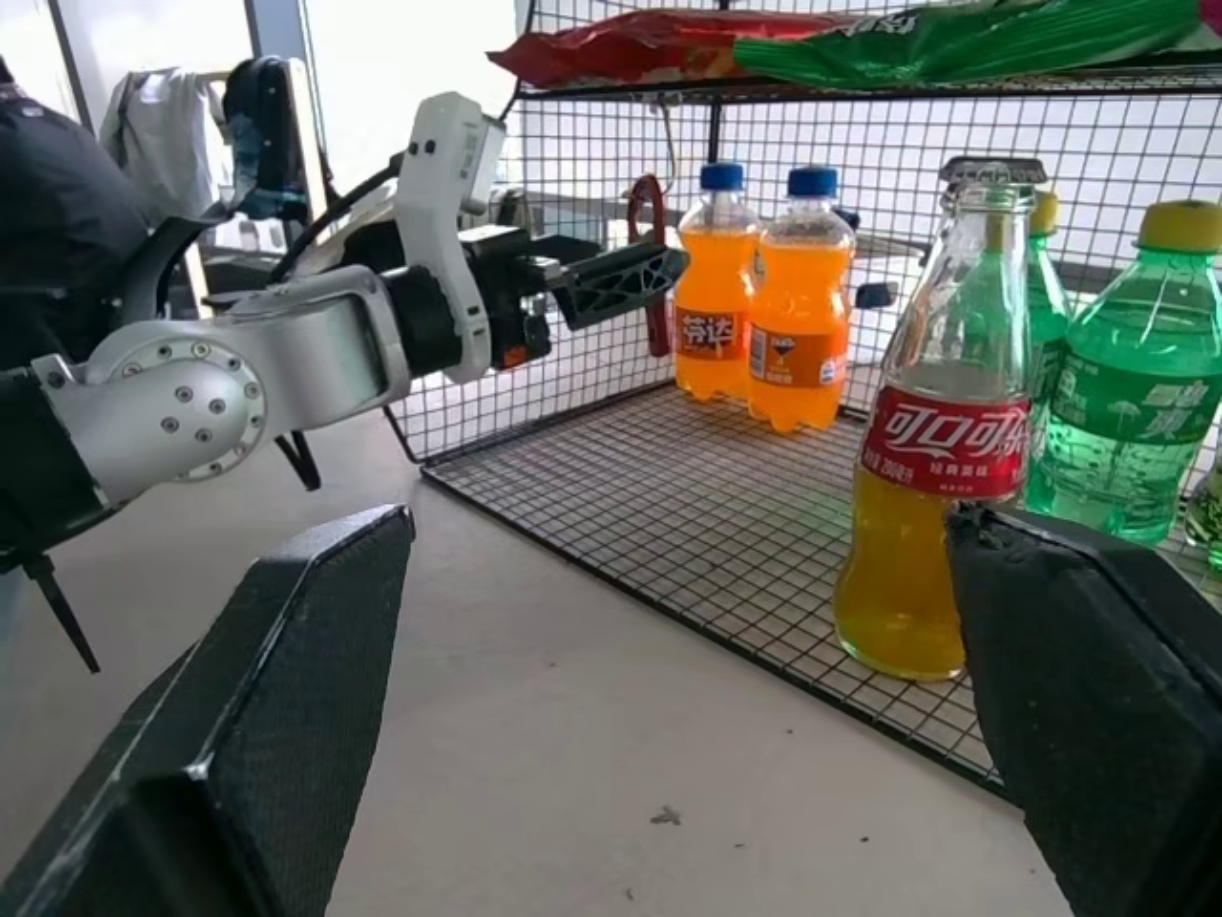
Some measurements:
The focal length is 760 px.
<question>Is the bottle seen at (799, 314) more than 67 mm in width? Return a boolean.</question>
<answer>false</answer>
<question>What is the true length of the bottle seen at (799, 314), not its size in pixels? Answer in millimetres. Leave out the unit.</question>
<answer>157</answer>
